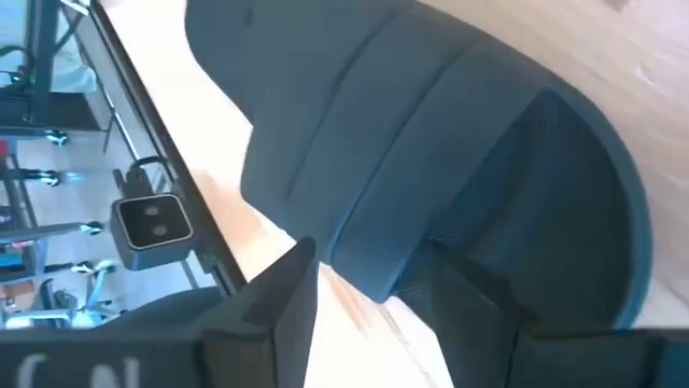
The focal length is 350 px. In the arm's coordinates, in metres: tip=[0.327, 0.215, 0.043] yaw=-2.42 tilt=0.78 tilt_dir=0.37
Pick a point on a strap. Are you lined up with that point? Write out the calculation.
Strap: at (376, 205)
Where the gripper would land if lowered vertically: (391, 248)
Offset right in the picture ≈ -0.004 m
Offset up in the picture ≈ 0.014 m
Picture right, in the arm's axes = (cos(yaw), sin(yaw)) = (cos(-2.42), sin(-2.42)) = (-0.751, -0.661)
Picture up, in the arm's axes = (-sin(yaw), cos(yaw)) = (0.661, -0.751)
Move = offset right × picture right + offset up × picture up = -0.004 × (-0.751, -0.661) + 0.014 × (0.661, -0.751) = (0.012, -0.008) m
New position = tip + move = (0.327, 0.215) + (0.012, -0.008) = (0.339, 0.207) m
Distance to move = √(0.012² + (-0.008)²) = 0.014 m
Lined up (within 0.02 m)? 0.014 < 0.02, so yes
